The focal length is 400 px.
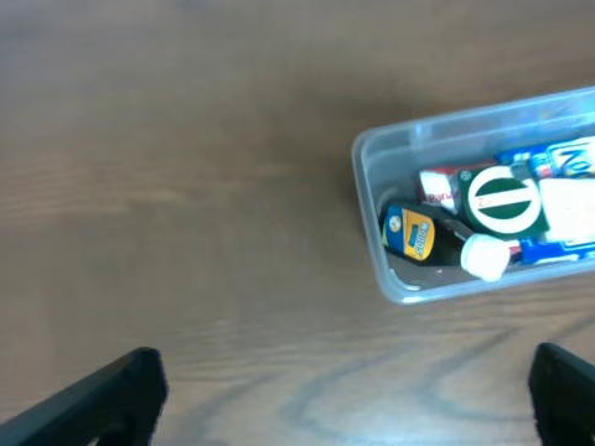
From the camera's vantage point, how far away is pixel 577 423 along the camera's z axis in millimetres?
73

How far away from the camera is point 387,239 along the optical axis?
32.7 centimetres

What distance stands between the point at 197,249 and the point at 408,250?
0.680 feet

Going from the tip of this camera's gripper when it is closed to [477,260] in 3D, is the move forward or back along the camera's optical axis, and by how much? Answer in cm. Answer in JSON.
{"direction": "forward", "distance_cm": 17.4}

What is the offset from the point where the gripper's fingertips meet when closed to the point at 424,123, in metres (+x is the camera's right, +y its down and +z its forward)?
(0.087, -0.109, 0.201)

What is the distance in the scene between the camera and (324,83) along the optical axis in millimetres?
438

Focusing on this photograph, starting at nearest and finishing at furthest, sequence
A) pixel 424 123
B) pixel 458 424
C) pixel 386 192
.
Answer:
pixel 424 123
pixel 458 424
pixel 386 192

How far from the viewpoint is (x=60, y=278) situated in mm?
422

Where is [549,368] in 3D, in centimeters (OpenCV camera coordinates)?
(5.4, 3.2, 8.1)

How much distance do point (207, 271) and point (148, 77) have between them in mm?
242

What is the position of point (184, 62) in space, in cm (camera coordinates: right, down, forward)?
(-12.8, -18.4, 47.4)

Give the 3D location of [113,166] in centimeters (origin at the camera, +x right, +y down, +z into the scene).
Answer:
(-19.5, -6.0, 44.9)

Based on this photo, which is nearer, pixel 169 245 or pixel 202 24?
pixel 169 245

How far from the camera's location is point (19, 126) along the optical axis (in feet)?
1.588

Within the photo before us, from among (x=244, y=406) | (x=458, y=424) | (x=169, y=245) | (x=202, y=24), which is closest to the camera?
(x=458, y=424)

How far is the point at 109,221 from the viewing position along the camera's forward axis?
1.414ft

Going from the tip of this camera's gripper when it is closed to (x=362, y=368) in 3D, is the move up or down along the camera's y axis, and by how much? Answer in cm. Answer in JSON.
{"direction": "down", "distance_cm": 9.4}

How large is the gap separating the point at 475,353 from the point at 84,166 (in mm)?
437

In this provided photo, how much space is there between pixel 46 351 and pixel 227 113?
0.293 metres

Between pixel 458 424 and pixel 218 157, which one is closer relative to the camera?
pixel 458 424

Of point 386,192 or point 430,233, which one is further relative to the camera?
point 386,192

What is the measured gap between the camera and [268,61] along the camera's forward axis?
45.7cm

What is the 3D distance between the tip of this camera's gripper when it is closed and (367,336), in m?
0.277

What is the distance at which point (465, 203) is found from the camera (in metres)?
0.310

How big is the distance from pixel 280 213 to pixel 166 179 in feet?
0.421

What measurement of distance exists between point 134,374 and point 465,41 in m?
0.466

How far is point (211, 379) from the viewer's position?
36.9cm
